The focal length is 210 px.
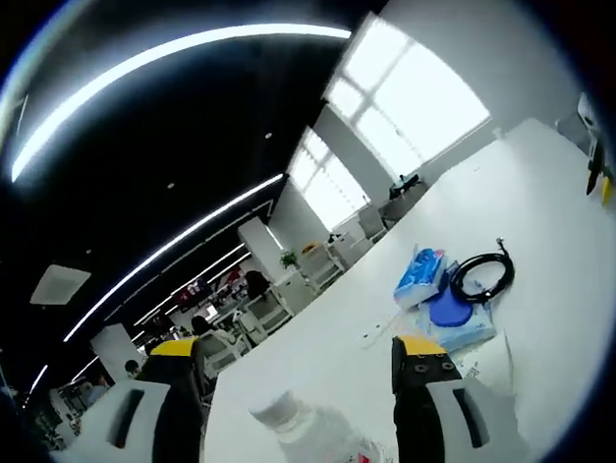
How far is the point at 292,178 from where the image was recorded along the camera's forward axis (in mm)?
5723

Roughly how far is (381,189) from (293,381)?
10.622 feet

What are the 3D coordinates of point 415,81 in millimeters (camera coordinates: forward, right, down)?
(1660, 1222, -1737)

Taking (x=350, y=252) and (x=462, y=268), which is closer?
(x=462, y=268)

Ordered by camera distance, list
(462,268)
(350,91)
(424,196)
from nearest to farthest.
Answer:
(462,268), (424,196), (350,91)

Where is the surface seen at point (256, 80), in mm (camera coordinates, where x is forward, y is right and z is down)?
(2150, -661, -2022)

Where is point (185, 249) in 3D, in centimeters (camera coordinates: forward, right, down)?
(487.3, -331.0, 44.1)

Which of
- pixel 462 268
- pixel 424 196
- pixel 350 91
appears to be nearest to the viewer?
pixel 462 268

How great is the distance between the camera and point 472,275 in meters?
0.31

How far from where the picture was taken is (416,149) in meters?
2.27

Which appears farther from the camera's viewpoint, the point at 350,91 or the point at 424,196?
the point at 350,91

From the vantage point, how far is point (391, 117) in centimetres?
229.0

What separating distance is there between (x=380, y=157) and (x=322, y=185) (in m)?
1.98

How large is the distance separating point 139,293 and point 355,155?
20.165 feet

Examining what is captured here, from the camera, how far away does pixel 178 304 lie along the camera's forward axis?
314.6 cm

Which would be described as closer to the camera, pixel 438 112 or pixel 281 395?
pixel 281 395

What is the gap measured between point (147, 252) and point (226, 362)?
10.583 ft

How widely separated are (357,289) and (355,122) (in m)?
2.94

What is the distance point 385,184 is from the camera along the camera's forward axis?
121.59 inches

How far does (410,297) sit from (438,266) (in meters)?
0.09

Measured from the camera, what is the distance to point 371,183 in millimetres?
3333

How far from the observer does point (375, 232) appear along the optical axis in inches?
113.72

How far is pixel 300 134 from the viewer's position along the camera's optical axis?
4.26m
